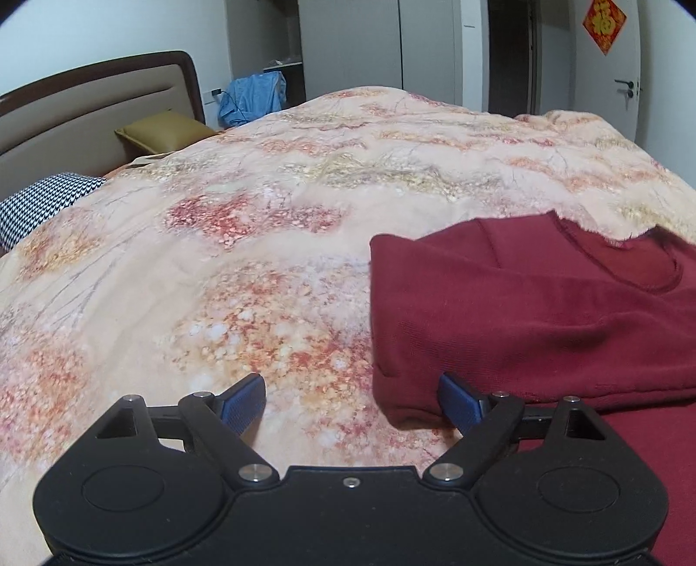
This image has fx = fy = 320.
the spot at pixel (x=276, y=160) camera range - 54.1 centimeters
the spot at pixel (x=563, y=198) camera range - 37.7 centimeters
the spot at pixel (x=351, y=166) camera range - 47.0 centimeters
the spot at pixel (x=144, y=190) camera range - 46.3 centimeters
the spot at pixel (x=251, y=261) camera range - 26.0 centimeters
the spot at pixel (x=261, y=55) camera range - 223.3 centimeters
